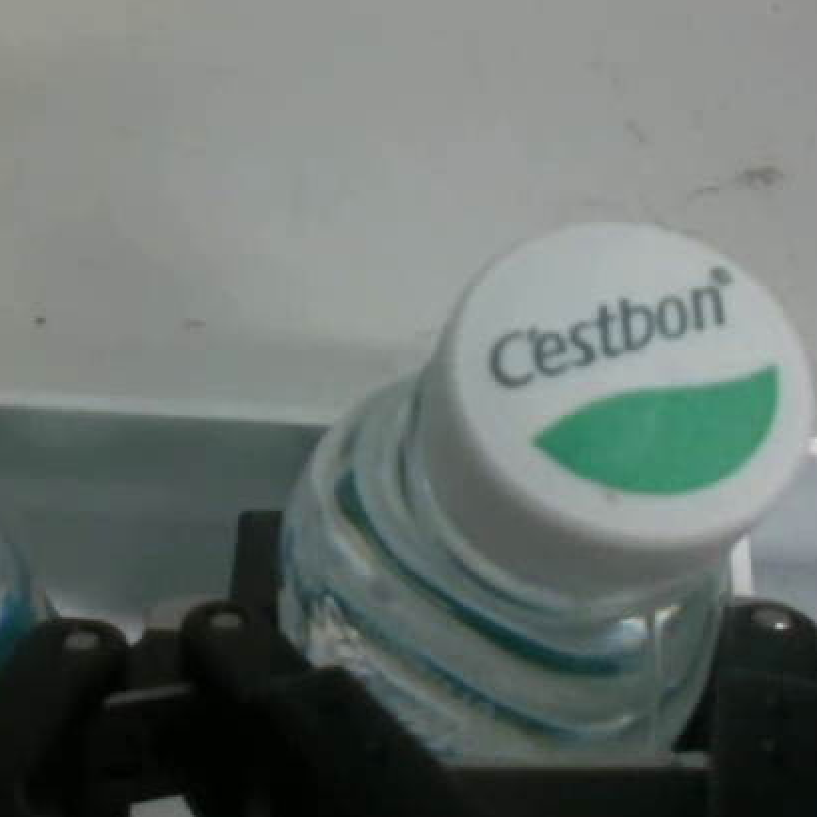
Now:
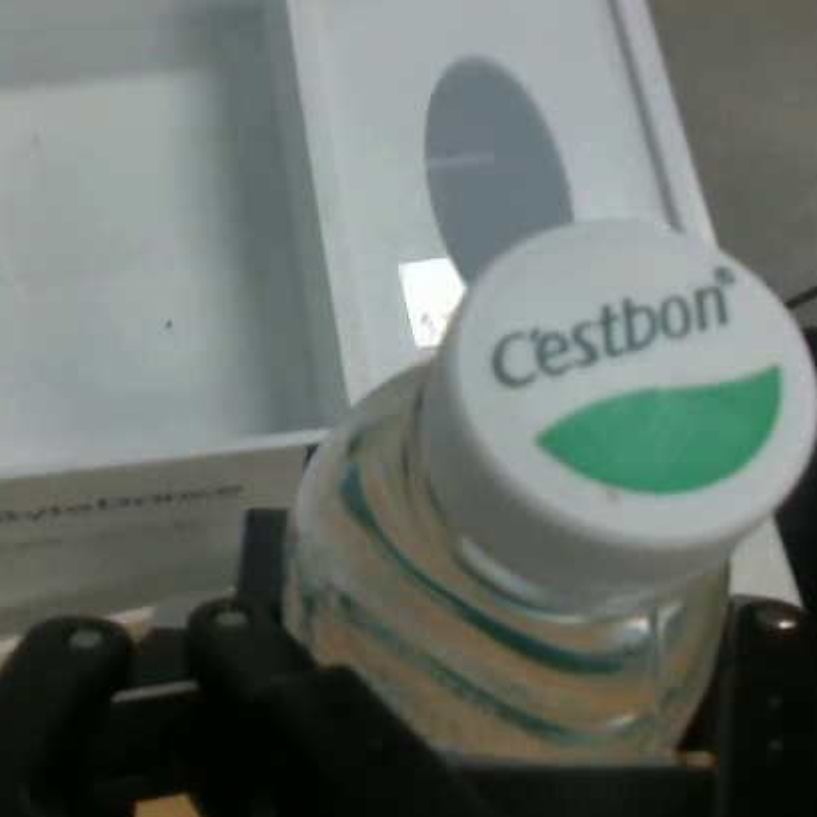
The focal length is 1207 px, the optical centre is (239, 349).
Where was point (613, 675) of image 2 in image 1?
moved
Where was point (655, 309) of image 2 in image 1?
moved
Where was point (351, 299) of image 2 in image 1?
out of view
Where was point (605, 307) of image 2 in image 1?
moved
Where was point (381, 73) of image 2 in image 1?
out of view
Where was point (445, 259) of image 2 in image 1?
out of view
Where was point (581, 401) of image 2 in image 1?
moved
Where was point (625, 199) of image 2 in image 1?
out of view
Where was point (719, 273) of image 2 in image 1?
moved
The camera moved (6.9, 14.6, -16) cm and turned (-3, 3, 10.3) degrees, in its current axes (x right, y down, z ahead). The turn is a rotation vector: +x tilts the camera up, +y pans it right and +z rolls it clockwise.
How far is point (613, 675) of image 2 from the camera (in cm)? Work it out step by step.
In image 1: it moved, so can't triangulate
Depth by eye: about 12.6 cm
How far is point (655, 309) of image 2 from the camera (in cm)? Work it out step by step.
In image 1: it moved, so can't triangulate
Depth by eye: about 11.2 cm
